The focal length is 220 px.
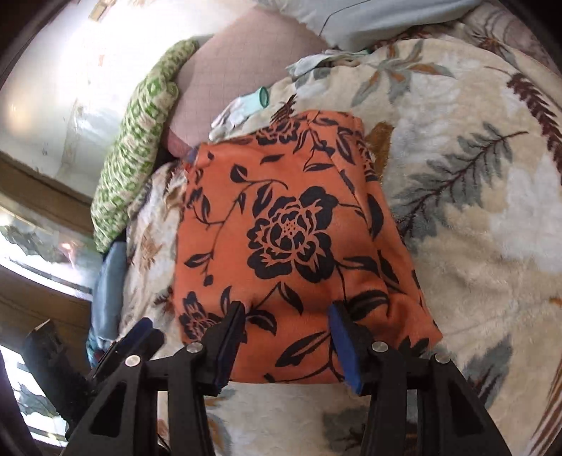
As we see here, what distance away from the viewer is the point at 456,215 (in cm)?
12.4

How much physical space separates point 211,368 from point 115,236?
78.1cm

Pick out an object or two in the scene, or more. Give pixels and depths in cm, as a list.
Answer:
- pink cushion [238, 69]: 38.2 cm
- green patterned pillow [139, 147]: 45.9 cm

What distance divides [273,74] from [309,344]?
18.91 inches

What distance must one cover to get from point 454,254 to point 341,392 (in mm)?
131

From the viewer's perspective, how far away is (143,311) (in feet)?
1.227

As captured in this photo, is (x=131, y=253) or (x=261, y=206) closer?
(x=261, y=206)

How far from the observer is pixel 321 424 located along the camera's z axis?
11.7 centimetres

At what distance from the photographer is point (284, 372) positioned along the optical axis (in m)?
0.120

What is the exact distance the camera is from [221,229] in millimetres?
191

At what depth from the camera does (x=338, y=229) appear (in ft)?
0.424

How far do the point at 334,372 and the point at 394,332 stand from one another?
1.68 inches

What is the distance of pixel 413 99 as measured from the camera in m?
0.180

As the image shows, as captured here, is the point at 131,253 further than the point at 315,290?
Yes

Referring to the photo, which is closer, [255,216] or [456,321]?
[456,321]

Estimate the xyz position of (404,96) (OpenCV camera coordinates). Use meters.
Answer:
(0.140, -0.155, 0.189)

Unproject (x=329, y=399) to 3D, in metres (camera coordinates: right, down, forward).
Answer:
(0.037, 0.131, 0.126)

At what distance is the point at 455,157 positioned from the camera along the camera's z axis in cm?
14.0
